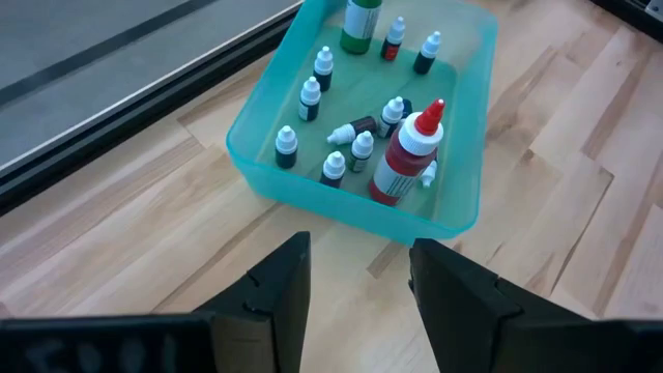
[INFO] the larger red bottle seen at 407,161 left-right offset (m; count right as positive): 0.041
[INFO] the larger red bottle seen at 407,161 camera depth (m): 0.236
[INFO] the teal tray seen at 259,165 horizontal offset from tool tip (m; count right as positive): -0.062
